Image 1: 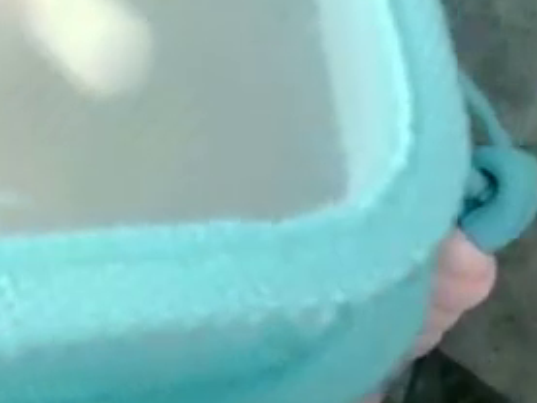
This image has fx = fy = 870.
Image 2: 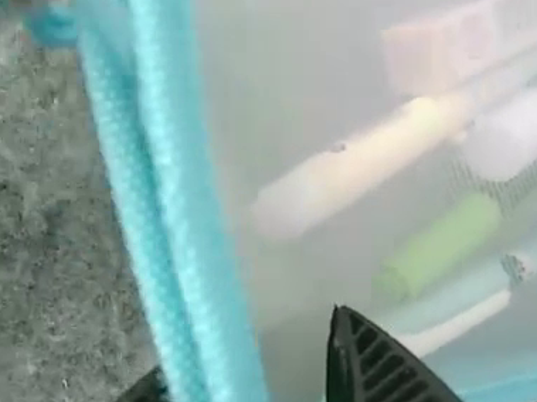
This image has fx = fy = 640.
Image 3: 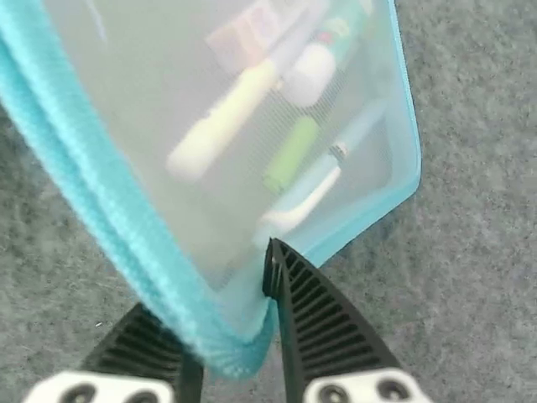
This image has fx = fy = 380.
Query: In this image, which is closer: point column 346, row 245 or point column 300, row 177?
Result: It's point column 300, row 177.
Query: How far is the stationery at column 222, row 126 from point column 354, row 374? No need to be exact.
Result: About 0.13m.
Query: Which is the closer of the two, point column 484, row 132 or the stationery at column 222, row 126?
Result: The stationery at column 222, row 126 sits closer.
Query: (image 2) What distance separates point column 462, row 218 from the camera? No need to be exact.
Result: The camera is 0.17m from point column 462, row 218.
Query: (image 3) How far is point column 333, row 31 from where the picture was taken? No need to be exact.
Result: Roughly 0.21m.
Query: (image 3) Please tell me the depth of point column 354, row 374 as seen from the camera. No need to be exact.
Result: Around 0.08m.
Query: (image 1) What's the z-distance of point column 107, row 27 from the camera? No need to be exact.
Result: I'd say 0.15m.
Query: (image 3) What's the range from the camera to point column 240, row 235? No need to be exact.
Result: Point column 240, row 235 sits about 0.19m away.
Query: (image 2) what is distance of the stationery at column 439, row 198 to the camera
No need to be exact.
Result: About 0.17m.
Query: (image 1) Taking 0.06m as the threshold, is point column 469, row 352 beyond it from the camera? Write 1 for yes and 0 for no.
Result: 1
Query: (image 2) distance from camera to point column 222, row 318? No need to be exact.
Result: About 0.09m from the camera.
